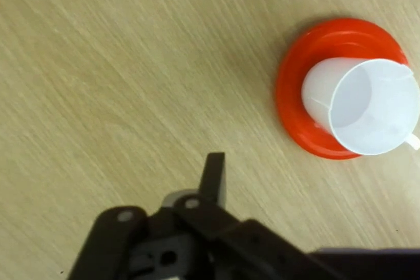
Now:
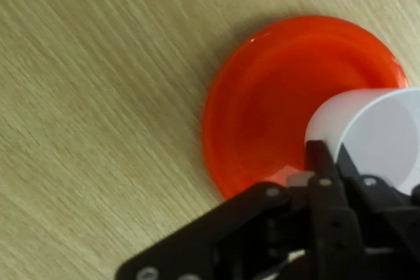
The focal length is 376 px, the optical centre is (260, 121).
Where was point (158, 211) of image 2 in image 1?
[239, 133]
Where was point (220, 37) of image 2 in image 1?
[287, 26]
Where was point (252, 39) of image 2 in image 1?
[308, 33]
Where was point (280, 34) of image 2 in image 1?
[325, 27]
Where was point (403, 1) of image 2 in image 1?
[406, 10]
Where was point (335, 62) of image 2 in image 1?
[358, 47]
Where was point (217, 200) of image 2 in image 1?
[277, 130]
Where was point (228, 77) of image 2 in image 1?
[291, 52]
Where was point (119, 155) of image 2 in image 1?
[220, 95]
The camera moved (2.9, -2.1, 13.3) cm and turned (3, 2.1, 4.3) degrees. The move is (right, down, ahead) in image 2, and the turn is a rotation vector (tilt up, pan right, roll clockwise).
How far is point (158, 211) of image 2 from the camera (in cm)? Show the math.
Same point in image 1: (239, 133)
Lens distortion: small
Without the rotation = (239, 133) rotated by (-3, -2.1, -4.3) degrees = (227, 155)
Disparity in x = 227 - 158 = 69 px
Pixels from centre = 227 - 260 = -33 px
Depth = (focal length * move right - pixels from centre * move ahead) / disparity = (376 * 2.9 - (-33) * 13.3) / 69 = (1090.4 - (-438.9)) / 69 = 1529.3 / 69 = 22.2 cm
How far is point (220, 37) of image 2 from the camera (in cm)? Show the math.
Same point in image 1: (287, 26)
Lens distortion: small
Without the rotation = (287, 26) rotated by (-3, -2.1, -4.3) degrees = (267, 46)
Disparity in x = 267 - 220 = 47 px
Pixels from centre = 267 - 260 = 7 px
Depth = (focal length * move right - pixels from centre * move ahead) / disparity = (376 * 2.9 - 7 * 13.3) / 47 = (1090.4 - 93.1) / 47 = 997.3 / 47 = 21.2 cm
